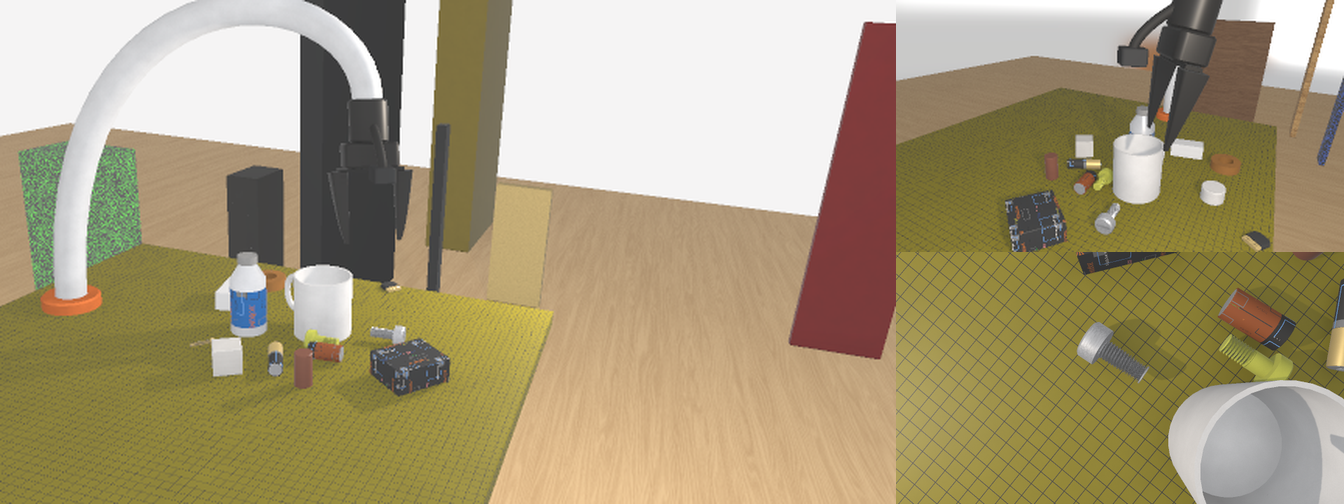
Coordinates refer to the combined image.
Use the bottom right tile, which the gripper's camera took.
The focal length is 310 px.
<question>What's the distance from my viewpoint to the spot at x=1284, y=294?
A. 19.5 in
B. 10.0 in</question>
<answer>B.</answer>
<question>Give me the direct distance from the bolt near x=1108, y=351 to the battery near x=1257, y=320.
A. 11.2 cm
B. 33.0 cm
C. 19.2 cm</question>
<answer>A.</answer>
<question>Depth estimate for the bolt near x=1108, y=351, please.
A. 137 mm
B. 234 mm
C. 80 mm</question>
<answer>B.</answer>
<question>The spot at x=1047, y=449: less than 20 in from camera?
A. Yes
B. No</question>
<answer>A.</answer>
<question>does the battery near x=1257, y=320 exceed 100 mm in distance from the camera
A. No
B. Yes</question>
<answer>B.</answer>
